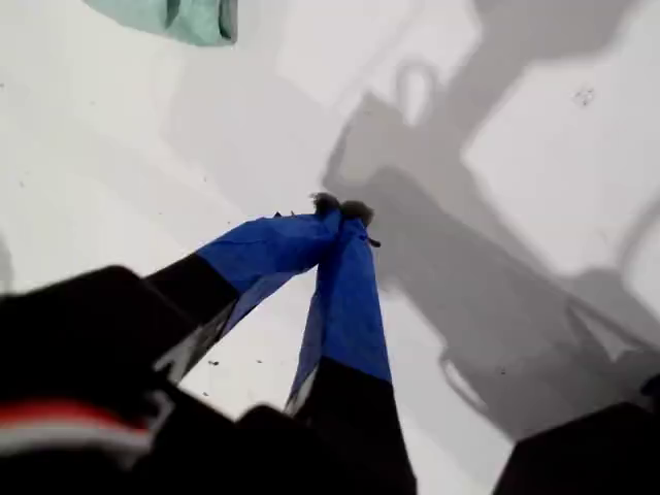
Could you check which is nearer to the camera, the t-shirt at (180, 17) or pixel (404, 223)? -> pixel (404, 223)
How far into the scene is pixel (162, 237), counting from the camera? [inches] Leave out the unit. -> 12.5
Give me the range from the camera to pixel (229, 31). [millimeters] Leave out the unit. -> 230
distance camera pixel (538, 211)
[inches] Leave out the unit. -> 6.6
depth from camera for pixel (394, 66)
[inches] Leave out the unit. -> 7.3
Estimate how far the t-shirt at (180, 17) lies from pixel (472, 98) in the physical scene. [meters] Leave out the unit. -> 0.143
